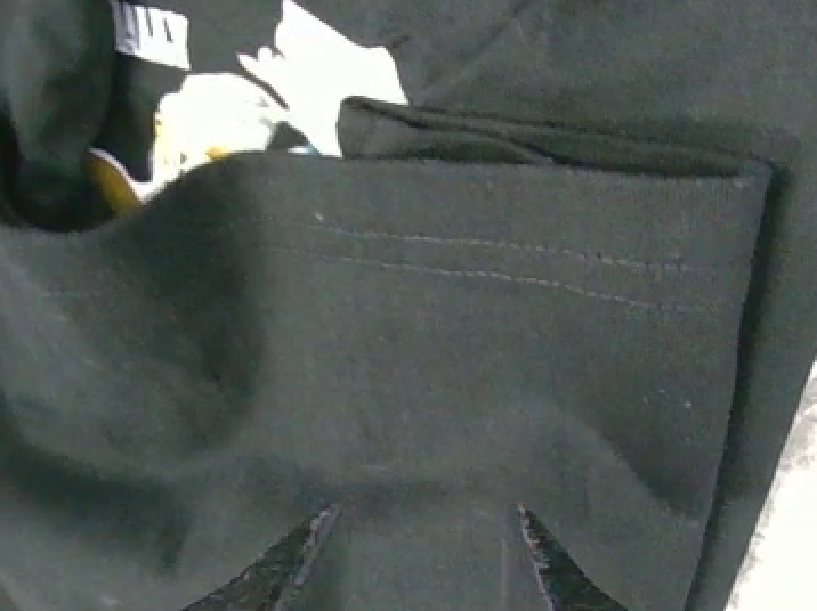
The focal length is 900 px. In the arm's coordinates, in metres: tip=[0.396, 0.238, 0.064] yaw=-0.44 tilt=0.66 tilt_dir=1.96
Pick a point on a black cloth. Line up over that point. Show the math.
Black cloth: pixel (427, 329)
Spot straight below the gripper: (526, 433)
Offset right in the image: about -0.021 m
Offset up in the image: about 0.019 m
Image right, in the arm's axes = (cos(yaw), sin(yaw)) = (cos(-0.44), sin(-0.44)) = (0.905, -0.426)
Image up, in the arm's axes = (-sin(yaw), cos(yaw)) = (0.426, 0.905)
Move = offset right * image right + offset up * image up = -0.021 * (0.905, -0.426) + 0.019 * (0.426, 0.905) = (-0.011, 0.026) m
New position = tip + move = (0.396, 0.238) + (-0.011, 0.026) = (0.385, 0.264) m
Length of the move = sqrt((-0.011)^2 + 0.026^2) = 0.028 m
Lined up before moving (within 0.02 m)? 0.028 >= 0.02, so no
